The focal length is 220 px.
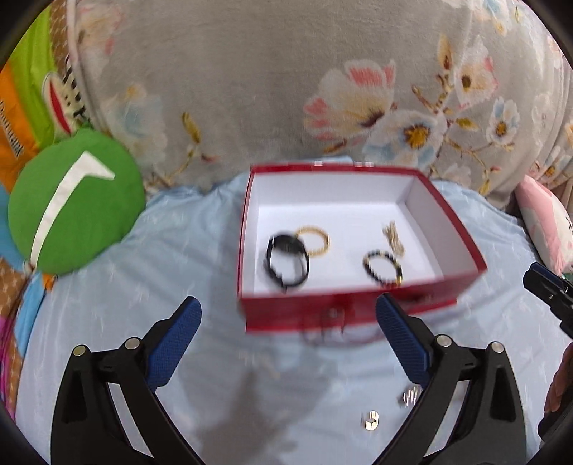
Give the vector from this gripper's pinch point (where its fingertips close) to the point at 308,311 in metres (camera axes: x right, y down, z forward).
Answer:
(0.023, 0.049, 0.090)

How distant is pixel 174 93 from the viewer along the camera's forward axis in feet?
0.99

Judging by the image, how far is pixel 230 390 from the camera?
0.624 feet

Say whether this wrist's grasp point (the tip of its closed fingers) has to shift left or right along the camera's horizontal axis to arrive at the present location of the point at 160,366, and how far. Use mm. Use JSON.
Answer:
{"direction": "left", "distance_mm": 47}

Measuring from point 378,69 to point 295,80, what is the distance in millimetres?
153

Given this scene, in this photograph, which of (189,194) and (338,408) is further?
(189,194)

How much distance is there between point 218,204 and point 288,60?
11.69 inches

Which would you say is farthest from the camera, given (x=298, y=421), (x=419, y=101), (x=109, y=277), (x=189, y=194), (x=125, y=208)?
(x=189, y=194)

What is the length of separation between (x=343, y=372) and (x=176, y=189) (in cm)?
48.7

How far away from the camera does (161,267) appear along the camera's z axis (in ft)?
1.03

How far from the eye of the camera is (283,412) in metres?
0.17

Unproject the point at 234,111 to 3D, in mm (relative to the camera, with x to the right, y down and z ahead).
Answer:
(-96, -221, 351)

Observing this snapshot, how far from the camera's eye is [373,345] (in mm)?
230

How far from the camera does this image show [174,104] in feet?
1.05

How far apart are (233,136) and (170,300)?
12.40 inches

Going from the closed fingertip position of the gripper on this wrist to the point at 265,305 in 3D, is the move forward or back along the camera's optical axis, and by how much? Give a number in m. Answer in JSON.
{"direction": "forward", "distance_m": 0.076}

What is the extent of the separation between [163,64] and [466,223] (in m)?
0.71

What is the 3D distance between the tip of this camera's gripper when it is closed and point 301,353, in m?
0.14

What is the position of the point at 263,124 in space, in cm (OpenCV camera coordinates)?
(-4.5, -20.4, 38.1)

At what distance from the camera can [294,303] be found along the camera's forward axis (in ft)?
0.67

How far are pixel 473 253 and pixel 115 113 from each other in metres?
0.70

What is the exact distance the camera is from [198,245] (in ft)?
1.13

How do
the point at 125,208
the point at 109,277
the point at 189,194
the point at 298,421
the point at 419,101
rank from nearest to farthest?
the point at 298,421
the point at 109,277
the point at 419,101
the point at 125,208
the point at 189,194

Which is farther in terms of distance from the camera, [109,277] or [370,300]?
[109,277]

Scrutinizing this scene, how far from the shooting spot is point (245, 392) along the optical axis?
19.0cm

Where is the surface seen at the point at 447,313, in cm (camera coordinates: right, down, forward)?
(24.4, 12.4, 25.3)
